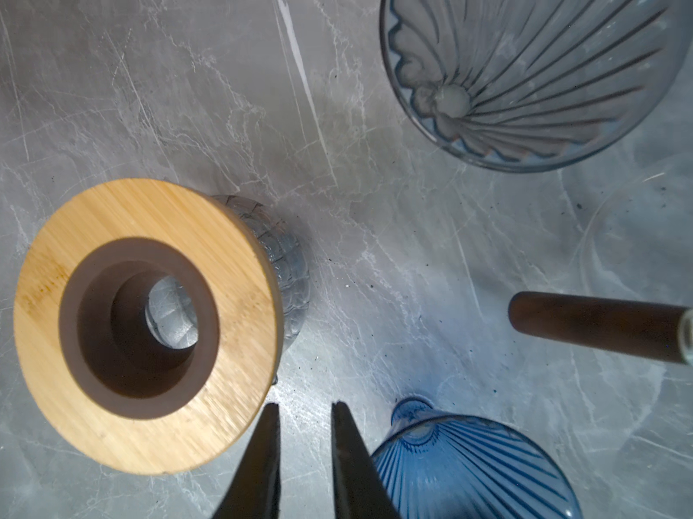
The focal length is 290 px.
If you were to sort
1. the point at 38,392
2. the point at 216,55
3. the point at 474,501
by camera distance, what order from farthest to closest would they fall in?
the point at 216,55 > the point at 474,501 > the point at 38,392

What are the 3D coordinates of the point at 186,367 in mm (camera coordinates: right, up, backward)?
(-57, -36, -98)

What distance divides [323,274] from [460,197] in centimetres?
10.3

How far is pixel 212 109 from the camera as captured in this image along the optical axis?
0.639 ft

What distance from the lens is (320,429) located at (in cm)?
20.9

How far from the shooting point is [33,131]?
0.19m

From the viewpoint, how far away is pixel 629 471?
214 millimetres

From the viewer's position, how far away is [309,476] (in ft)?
0.69

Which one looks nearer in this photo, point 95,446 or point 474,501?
point 95,446

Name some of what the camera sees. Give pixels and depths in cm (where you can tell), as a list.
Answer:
- clear grey dripper [534,76]
- wooden ring [144,323]
- dark handle [594,328]: 14.0 cm
- blue ribbed glass dripper [472,467]

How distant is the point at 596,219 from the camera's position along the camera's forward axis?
0.673 feet

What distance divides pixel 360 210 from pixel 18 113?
27.0cm

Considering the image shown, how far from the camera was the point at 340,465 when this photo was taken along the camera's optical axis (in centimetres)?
7.0

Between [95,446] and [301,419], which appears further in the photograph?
[301,419]

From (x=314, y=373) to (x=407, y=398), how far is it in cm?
6.6

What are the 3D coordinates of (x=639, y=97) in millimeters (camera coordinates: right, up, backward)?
(108, 57, -122)

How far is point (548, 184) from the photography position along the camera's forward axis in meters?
0.20

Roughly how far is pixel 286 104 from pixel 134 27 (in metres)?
0.12
